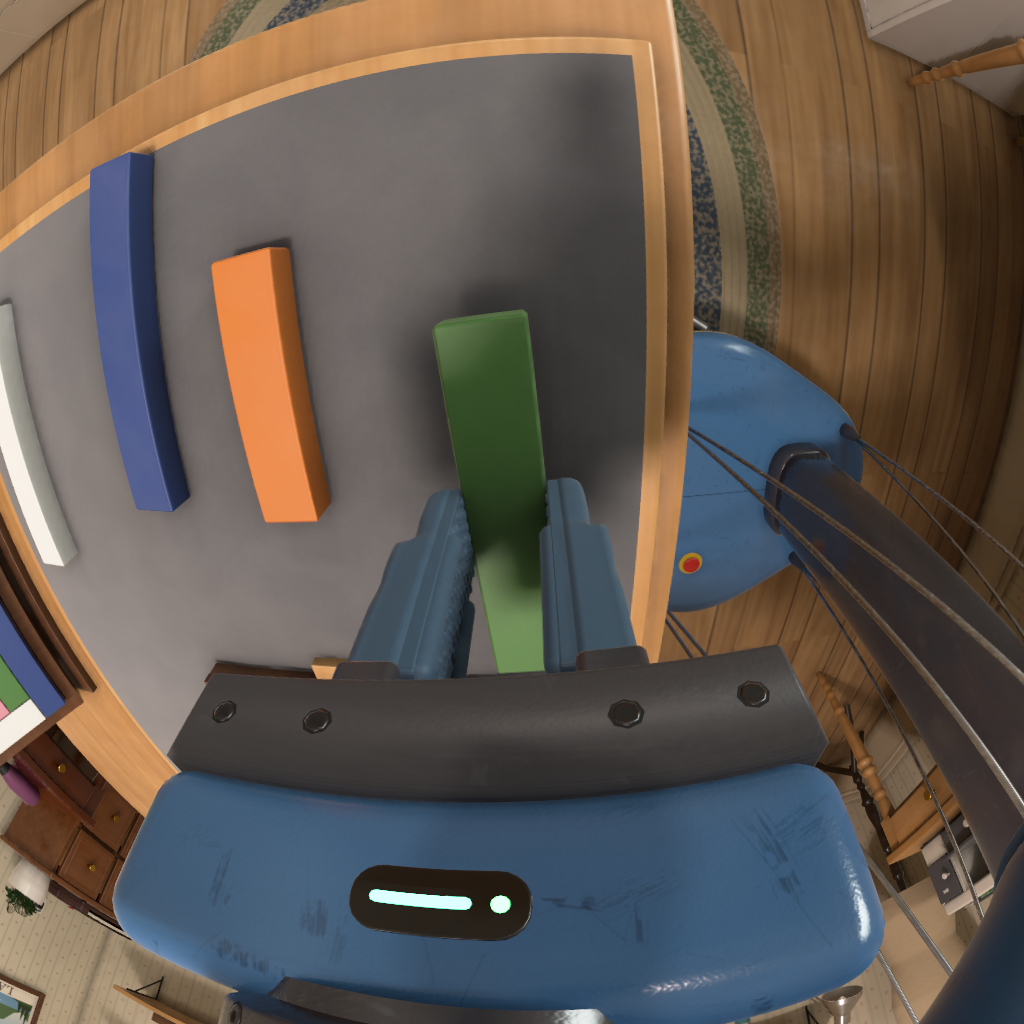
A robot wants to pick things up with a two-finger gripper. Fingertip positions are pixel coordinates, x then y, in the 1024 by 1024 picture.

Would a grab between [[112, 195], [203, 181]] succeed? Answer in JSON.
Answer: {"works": false, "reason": "finger_hits_object"}

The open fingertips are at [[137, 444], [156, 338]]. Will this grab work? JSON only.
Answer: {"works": false, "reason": "too_narrow"}

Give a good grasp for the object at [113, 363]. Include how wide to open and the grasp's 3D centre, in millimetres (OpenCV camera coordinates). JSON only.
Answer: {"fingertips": [[95, 368], [190, 323]], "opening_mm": 66, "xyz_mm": [-158, -70, 152]}

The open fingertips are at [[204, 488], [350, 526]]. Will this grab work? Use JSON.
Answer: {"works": false, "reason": "off_balance"}

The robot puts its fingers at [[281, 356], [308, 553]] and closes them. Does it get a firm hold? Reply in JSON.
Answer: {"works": false, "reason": "finger_hits_object"}

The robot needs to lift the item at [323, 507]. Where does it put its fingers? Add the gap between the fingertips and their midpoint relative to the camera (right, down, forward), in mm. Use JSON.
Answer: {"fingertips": [[226, 394], [332, 379]], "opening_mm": 48, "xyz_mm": [-89, -47, 163]}

